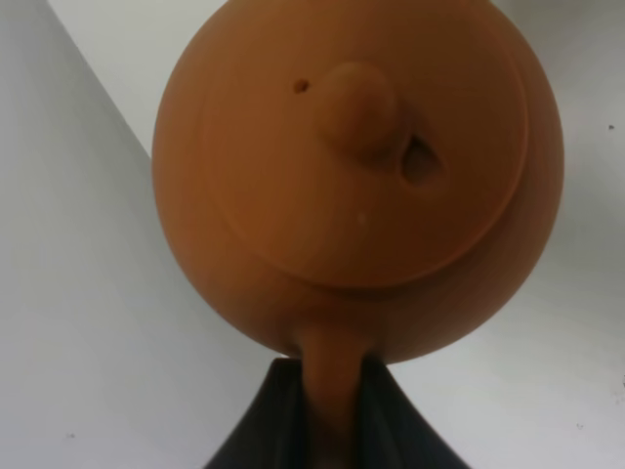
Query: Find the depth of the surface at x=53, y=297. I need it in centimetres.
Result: Looks like 41.0 centimetres.
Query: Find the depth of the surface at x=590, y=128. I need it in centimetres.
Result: Looks like 19.2 centimetres.
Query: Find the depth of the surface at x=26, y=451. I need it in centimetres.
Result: Looks like 38.8 centimetres.
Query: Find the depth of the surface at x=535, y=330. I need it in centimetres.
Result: Looks like 24.9 centimetres.
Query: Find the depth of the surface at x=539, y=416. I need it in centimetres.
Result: Looks like 27.1 centimetres.
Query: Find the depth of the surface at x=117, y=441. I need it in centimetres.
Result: Looks like 41.9 centimetres.
